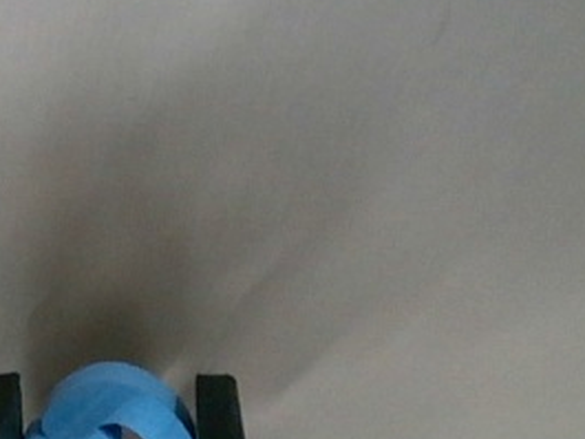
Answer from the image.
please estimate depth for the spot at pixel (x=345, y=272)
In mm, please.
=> 172 mm
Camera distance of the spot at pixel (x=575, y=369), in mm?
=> 187 mm
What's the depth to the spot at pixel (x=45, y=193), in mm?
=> 156 mm
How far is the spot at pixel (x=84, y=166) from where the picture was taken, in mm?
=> 156 mm
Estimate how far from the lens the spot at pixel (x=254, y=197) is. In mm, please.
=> 164 mm
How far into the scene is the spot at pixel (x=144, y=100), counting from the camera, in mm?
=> 155 mm
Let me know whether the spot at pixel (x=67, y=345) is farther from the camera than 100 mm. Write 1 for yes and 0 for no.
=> 1
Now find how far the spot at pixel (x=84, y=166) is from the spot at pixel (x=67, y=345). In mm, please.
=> 35 mm
